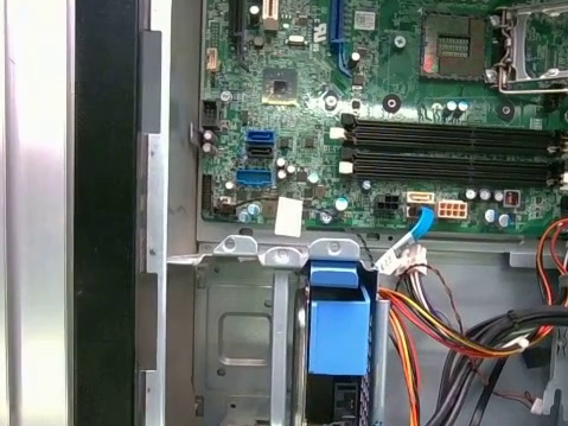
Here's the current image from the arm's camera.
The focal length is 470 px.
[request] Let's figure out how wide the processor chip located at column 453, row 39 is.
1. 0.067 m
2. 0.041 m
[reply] 2
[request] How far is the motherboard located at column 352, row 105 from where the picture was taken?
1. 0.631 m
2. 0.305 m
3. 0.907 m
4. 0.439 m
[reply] 2
